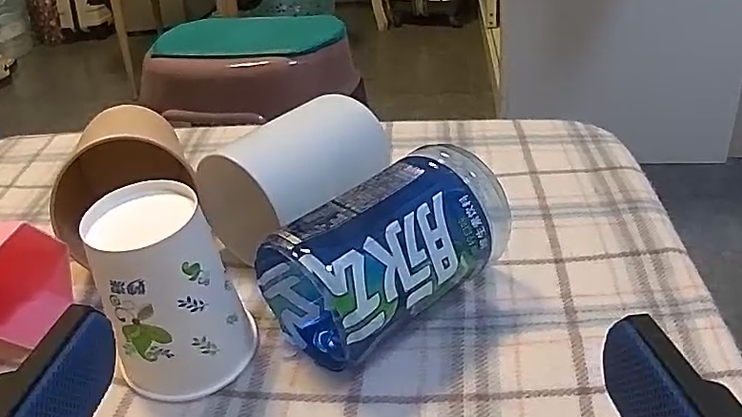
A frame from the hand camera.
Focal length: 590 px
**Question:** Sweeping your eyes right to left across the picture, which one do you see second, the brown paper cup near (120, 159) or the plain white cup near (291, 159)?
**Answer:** the brown paper cup

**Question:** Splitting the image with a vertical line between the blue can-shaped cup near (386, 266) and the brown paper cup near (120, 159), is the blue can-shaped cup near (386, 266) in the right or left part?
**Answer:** right

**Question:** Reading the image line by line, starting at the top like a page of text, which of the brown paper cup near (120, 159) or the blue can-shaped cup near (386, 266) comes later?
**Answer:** the blue can-shaped cup

